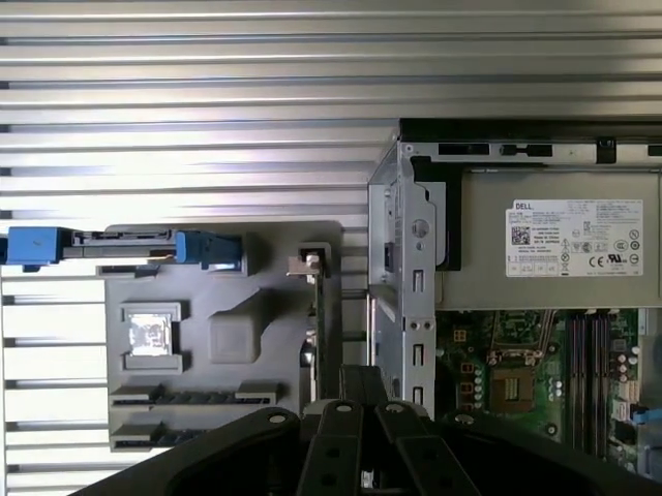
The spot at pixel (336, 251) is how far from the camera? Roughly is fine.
Roughly 38 centimeters.

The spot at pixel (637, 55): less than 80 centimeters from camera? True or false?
True.

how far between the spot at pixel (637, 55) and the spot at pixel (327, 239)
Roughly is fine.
Roughly 33 centimeters.

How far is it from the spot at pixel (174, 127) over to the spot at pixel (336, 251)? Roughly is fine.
Roughly 19 centimeters.

